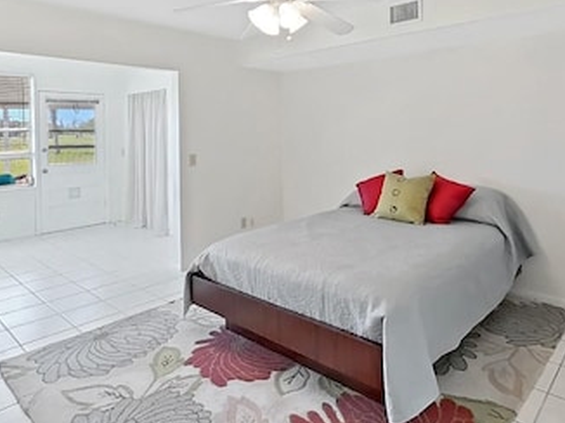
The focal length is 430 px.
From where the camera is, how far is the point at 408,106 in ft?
12.8

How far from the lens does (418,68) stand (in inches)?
148

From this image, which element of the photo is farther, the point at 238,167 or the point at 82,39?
the point at 238,167

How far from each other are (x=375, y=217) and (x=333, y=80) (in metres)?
1.63

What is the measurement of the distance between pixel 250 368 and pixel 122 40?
275 cm

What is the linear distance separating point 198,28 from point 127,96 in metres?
2.78

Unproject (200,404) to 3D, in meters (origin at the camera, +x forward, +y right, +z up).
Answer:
(2.39, -0.40, -0.92)

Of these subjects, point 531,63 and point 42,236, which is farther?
point 42,236

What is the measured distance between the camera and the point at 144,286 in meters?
4.00

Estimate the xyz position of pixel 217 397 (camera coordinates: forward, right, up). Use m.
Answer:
(2.44, -0.32, -0.91)

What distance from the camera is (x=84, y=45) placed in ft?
10.9

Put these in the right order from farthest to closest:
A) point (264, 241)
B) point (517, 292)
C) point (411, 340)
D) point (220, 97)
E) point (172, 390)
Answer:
point (220, 97) → point (517, 292) → point (264, 241) → point (172, 390) → point (411, 340)

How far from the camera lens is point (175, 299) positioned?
12.2 feet

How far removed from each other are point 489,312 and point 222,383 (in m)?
1.72

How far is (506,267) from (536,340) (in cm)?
47

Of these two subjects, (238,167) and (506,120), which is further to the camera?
(238,167)

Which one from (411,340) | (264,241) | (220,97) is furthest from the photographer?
(220,97)

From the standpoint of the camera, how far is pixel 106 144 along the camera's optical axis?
637 centimetres

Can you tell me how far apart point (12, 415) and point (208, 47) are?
126 inches

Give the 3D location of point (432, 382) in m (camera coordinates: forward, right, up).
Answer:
(2.15, 0.69, -0.75)

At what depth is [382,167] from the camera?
4197 mm

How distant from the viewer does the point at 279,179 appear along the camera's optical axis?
16.9 ft

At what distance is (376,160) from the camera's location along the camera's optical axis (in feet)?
13.8
